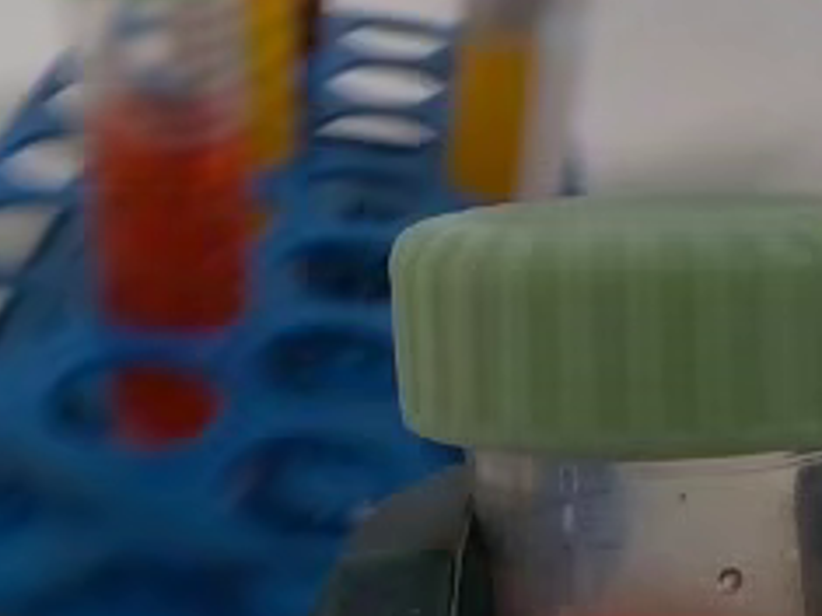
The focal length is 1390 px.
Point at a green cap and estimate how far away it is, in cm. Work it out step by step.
Location: (606, 327)
Endpoints: (664, 197), (664, 456)
Apparent size = 456 - 197 = 259 px
Actual size ~ 1.4 cm
Depth = focal length * actual size / apparent size = 1390 * 1.4 / 259 = 7.5 cm
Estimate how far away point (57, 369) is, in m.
0.232
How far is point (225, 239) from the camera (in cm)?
24.4
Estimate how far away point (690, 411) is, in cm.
7.1
